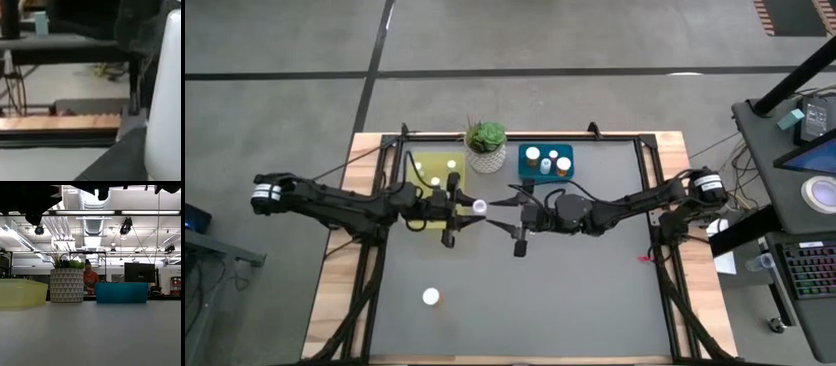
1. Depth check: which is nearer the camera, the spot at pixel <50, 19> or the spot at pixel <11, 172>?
the spot at pixel <50, 19>
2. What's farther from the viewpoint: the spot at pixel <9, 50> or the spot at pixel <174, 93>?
the spot at pixel <9, 50>
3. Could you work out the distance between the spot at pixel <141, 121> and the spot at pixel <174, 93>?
65.6 centimeters
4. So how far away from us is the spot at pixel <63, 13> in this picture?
19.3 centimeters
